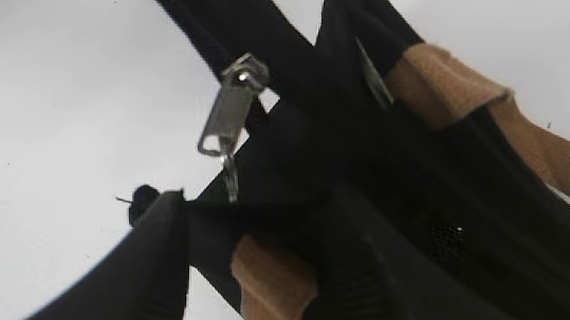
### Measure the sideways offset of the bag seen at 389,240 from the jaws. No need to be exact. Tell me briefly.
Probably 2 centimetres to the right.

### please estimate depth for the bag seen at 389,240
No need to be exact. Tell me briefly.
9 centimetres or so.

